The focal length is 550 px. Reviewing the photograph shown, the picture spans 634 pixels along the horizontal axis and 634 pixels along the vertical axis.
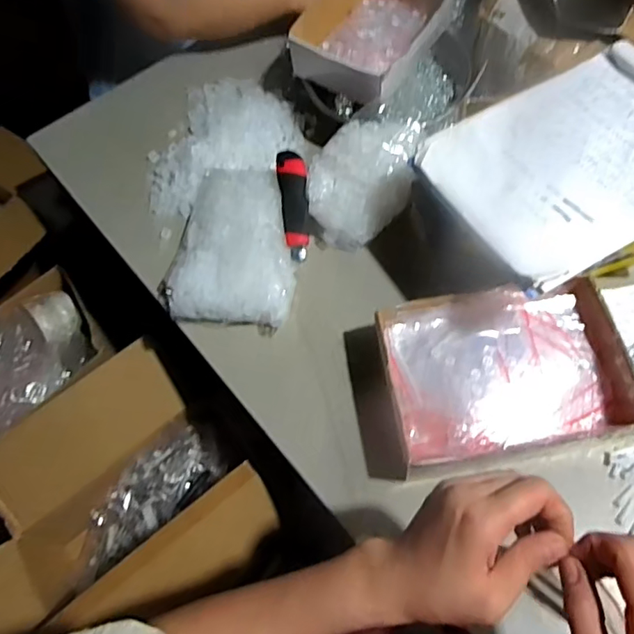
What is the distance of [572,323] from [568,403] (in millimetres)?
92

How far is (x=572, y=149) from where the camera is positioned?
1.848 ft

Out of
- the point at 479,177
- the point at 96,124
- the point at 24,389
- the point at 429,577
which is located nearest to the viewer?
the point at 429,577

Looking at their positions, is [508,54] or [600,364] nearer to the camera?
[600,364]

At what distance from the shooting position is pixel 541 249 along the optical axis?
513mm

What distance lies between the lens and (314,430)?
0.64 metres

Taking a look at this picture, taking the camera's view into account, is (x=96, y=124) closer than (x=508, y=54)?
No

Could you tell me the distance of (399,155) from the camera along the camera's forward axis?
675 millimetres

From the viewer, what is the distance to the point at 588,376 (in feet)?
1.93

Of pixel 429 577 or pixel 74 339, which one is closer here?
pixel 429 577

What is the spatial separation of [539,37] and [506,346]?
0.40 m

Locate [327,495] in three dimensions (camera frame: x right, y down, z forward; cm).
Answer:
(1.3, 18.9, 59.5)

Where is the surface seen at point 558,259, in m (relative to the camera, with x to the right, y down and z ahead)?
(0.231, -0.055, 0.506)

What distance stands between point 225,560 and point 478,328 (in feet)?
1.35

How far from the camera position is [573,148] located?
1.848ft

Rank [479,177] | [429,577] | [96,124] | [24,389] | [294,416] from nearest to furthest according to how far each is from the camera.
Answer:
[429,577] < [479,177] < [294,416] < [96,124] < [24,389]

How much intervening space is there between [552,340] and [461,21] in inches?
22.53

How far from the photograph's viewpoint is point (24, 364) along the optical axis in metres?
1.03

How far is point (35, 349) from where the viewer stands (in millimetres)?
1040

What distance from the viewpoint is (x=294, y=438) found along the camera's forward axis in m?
0.64

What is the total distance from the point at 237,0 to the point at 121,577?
2.818ft

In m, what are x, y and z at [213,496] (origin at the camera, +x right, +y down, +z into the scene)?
(-0.123, 0.215, 0.683)

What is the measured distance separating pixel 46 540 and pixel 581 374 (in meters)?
0.75
